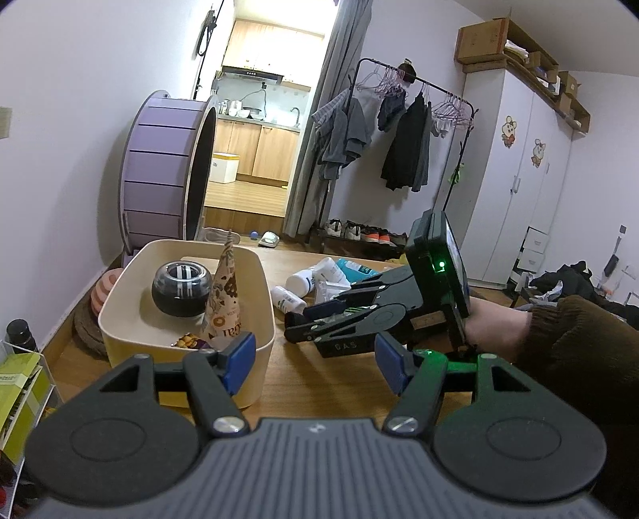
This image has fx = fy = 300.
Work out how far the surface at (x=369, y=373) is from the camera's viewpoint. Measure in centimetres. About 30.0 cm
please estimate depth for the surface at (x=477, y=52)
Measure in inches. About 66.0 in
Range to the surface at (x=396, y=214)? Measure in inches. About 93.8 in
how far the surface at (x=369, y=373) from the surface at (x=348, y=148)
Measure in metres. About 1.729 m
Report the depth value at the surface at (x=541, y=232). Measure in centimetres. About 223.6 cm
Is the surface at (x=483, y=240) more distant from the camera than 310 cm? No
